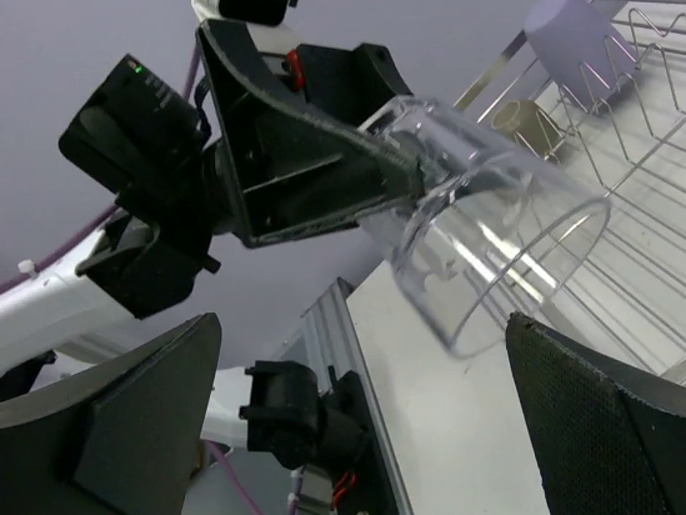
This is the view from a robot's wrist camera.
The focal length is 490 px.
Which is closer to where the photo was taken from, the beige cup at (525, 128) or the rack at (680, 148)? Reply in plain English.
Answer:
Of the beige cup at (525, 128) and the rack at (680, 148), the lower depth value goes to the rack.
Camera distance of the spot at (549, 179)? Reply in plain English.
Answer:
From the viewpoint of this photo, the spot at (549, 179) is 16.1 cm away.
Checking: how far is the lavender cup at (575, 28) from my camera right now? Reply in plain English.
Answer:
From the lens, the lavender cup at (575, 28) is about 46.2 cm away.
Given the spot at (141, 130) and the spot at (328, 506), return the one closer to the camera. Reply in plain English.
Answer:
Between the spot at (141, 130) and the spot at (328, 506), the lens is nearest to the spot at (141, 130).
How much distance separates the camera from the spot at (506, 474)? Reply in plain English.
Answer:
The distance from the camera to the spot at (506, 474) is 40.0 cm.
From where this photo was taken, how far away is the spot at (624, 259)? Reply in plain English.
Answer:
Measured from the camera, the spot at (624, 259) is 41.5 cm away.
Report the point-to-point distance between the beige cup at (525, 128) and the lavender cup at (575, 28). Reply in plain English.
Answer:
Going straight from the beige cup at (525, 128) to the lavender cup at (575, 28) covers 10.4 cm.
What's the depth of the spot at (169, 441) in this frame? Reply in plain English.
Answer:
The estimated depth of the spot at (169, 441) from the camera is 11.2 cm.
